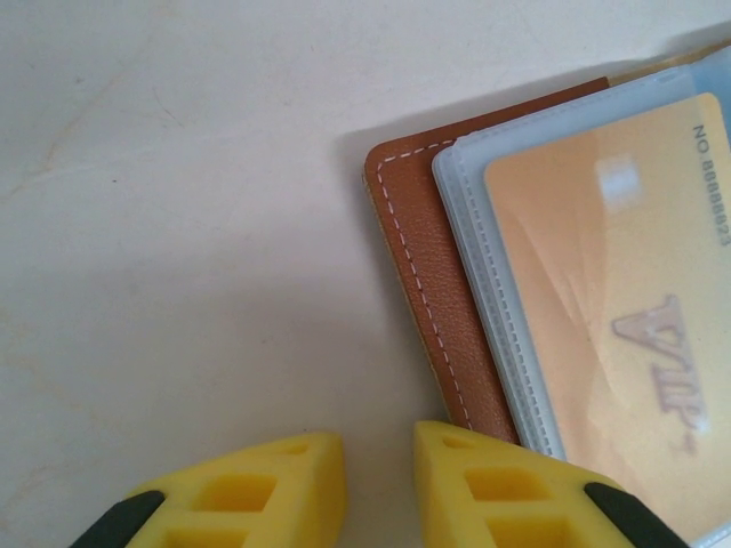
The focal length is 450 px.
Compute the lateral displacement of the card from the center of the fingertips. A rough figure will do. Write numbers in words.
Four centimetres to the right
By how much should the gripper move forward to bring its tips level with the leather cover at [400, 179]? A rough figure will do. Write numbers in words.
One centimetre
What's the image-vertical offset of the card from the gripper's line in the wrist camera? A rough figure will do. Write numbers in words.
Five centimetres up
